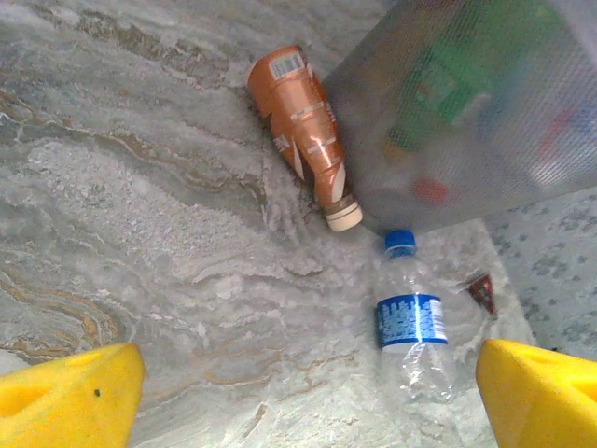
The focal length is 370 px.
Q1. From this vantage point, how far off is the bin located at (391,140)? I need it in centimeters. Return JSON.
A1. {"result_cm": 31.6}

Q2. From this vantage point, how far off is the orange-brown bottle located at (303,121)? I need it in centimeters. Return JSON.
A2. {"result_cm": 30.4}

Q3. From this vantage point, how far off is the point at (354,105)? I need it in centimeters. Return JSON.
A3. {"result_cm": 33.4}

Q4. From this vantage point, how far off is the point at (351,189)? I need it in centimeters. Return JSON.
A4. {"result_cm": 33.7}

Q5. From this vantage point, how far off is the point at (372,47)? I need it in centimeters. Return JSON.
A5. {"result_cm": 32.1}

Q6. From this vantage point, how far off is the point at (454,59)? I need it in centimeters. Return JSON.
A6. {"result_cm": 25.4}

